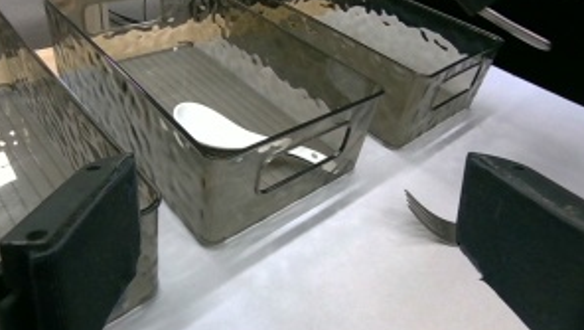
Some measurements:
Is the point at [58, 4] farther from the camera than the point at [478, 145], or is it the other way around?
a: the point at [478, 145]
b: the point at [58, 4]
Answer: a
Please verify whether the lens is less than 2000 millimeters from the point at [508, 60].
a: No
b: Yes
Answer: b
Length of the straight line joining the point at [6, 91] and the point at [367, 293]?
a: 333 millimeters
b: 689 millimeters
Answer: a
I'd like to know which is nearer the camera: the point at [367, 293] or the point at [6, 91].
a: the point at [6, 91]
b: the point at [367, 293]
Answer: b
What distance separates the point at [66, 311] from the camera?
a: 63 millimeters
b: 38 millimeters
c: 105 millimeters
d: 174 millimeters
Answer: a
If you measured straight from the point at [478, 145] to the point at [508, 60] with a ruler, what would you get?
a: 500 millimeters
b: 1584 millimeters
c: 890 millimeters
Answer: a
